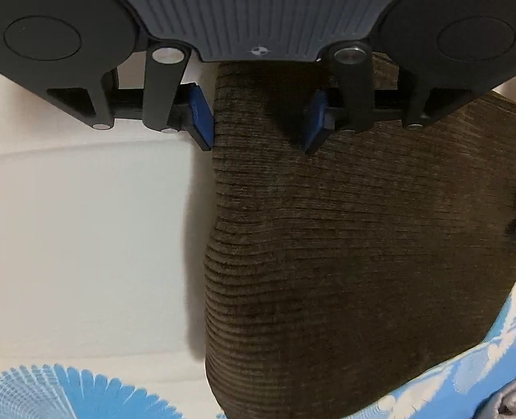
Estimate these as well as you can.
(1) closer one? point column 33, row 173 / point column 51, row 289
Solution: point column 33, row 173
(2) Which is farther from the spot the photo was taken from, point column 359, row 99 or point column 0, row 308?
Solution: point column 0, row 308
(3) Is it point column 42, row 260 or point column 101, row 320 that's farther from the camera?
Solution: point column 101, row 320
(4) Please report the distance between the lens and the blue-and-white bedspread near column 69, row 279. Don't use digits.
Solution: eight inches
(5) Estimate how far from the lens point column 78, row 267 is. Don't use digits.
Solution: eight inches
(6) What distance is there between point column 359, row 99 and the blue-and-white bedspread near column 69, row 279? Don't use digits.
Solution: ten inches
